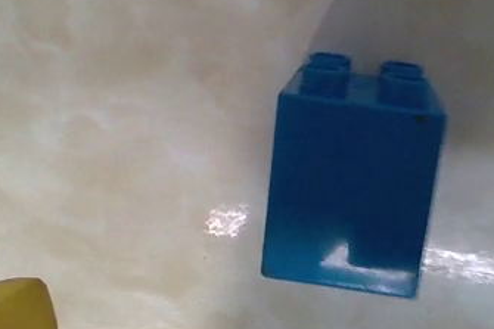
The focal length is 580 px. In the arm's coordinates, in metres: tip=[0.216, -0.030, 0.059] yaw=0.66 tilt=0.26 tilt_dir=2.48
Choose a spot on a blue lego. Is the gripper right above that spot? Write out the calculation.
Blue lego: at (359, 136)
Going straight down, the gripper lands at: (323, 257)
Offset right in the image ≈ 0.006 m
Offset up in the image ≈ 0.024 m
Image right, in the arm's axes = (cos(yaw), sin(yaw)) = (cos(0.66), sin(0.66)) = (0.790, 0.613)
Image up, in the arm's axes = (-sin(yaw), cos(yaw)) = (-0.613, 0.790)
Move = offset right × image right + offset up × image up = 0.006 × (0.790, 0.613) + 0.024 × (-0.613, 0.790) = (-0.010, 0.023) m
Target = tip + move = (0.216, -0.030) + (-0.010, 0.023) = (0.206, -0.007) m
Distance to move = √((-0.010)² + 0.023²) = 0.025 m
Lined up (within 0.02 m)? 0.025 ≥ 0.02, so no
